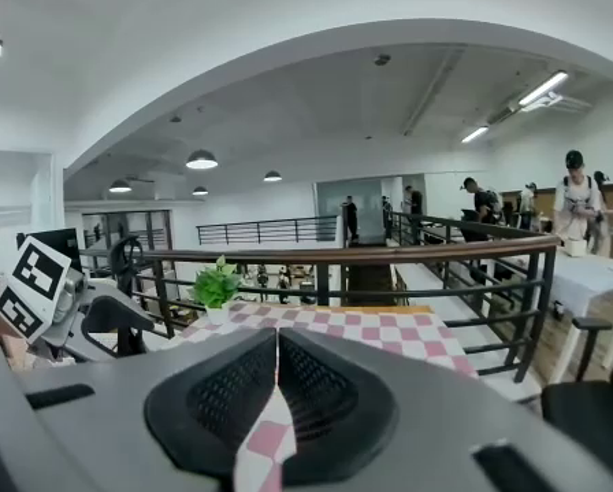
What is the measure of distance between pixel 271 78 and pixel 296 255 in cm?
322.1

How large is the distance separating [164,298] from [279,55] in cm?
191.7

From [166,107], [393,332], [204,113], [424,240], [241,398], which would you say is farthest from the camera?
[424,240]

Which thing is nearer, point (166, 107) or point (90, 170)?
point (166, 107)

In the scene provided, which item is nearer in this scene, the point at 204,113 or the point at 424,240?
the point at 204,113

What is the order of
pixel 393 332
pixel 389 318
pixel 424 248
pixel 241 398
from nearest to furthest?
pixel 241 398
pixel 393 332
pixel 389 318
pixel 424 248

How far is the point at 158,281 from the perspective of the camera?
1388mm

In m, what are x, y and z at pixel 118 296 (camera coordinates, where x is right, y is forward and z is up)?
(-0.267, 0.223, -0.080)

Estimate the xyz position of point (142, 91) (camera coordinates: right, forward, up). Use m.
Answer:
(-1.302, 1.092, 1.261)

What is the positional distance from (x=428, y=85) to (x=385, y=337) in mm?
4467

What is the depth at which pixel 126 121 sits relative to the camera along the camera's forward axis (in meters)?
1.189

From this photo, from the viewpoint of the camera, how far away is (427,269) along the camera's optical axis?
350.8 cm

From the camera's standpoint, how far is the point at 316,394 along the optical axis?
0.257ft

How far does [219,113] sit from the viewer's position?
3.357 metres

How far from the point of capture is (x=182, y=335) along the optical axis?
690mm

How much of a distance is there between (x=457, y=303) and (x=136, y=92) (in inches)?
157.01

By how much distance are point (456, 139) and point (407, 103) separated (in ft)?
7.946

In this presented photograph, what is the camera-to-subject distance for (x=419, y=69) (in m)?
2.555

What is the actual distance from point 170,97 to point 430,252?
1.935 m

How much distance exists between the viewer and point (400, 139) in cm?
515.2

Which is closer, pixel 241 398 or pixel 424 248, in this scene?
pixel 241 398

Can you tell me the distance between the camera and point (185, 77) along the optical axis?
981 mm

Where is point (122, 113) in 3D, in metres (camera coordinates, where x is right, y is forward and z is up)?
(-1.605, 1.175, 1.172)
